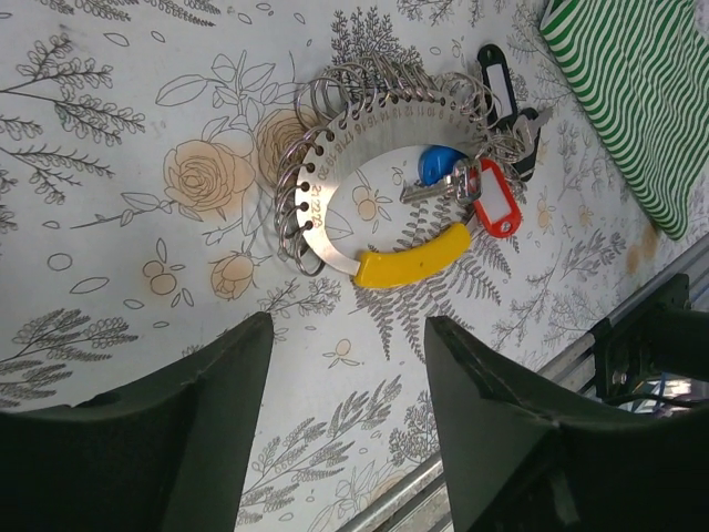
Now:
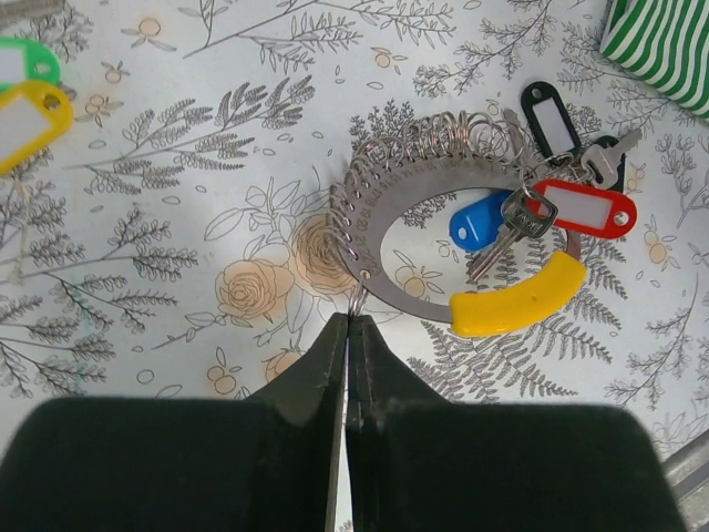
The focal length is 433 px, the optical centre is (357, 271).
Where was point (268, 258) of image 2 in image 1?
[229, 145]
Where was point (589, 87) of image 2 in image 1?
[526, 58]
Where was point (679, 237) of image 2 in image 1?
[557, 209]
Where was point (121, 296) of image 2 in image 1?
[32, 150]
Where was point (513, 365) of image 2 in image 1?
[434, 297]
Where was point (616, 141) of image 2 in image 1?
[536, 115]
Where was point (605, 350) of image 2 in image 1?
[498, 294]
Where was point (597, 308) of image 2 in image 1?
[499, 257]
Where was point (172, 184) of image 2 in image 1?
[119, 17]
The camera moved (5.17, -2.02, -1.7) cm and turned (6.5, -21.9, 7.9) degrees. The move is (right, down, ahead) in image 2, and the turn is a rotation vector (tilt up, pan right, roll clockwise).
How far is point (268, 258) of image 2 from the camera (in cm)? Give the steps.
In image 1: (229, 145)
Lens distortion: small
With the camera's turn undone = (229, 145) rotated by (-6.5, 21.9, -7.9) degrees = (387, 208)
Disparity in x = 387 − 268 = 119 px
Pixels from centre = 387 − 357 = 30 px
Depth = (focal length × move right − pixels from centre × move ahead) / disparity = (433 × 5.17 − 30 × (-1.7)) / 119 = (2238.61 − (-51)) / 119 = 2289.61 / 119 = 19.2 cm
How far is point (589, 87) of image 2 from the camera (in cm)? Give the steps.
In image 1: (526, 58)
Lens distortion: small
With the camera's turn undone = (526, 58) rotated by (-6.5, 21.9, -7.9) degrees = (706, 35)
Disparity in x = 706 − 589 = 117 px
Pixels from centre = 706 − 357 = 349 px
Depth = (focal length × move right − pixels from centre × move ahead) / disparity = (433 × 5.17 − 349 × (-1.7)) / 117 = (2238.61 − (-593.3)) / 117 = 2831.91 / 117 = 24.2 cm
